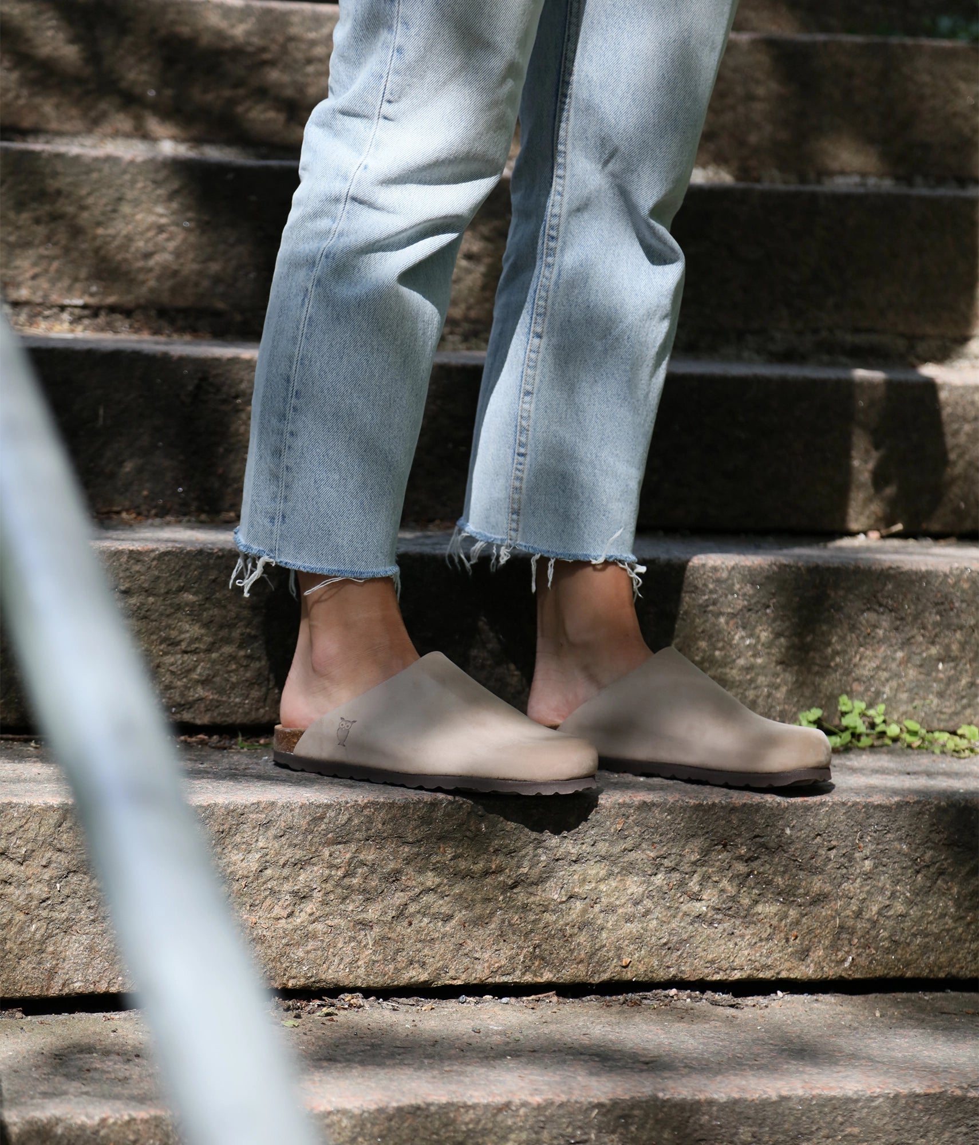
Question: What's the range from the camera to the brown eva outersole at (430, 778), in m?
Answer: about 1.43m

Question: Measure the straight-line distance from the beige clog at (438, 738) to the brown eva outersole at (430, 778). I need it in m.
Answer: about 0.03m

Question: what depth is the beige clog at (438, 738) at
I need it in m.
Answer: about 1.43m

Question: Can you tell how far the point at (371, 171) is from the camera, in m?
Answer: about 1.39m

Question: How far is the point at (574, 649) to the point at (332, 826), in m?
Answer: about 0.28m

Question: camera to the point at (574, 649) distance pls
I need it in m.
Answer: about 1.57m

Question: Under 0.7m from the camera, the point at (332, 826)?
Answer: no

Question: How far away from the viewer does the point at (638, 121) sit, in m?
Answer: about 1.51m

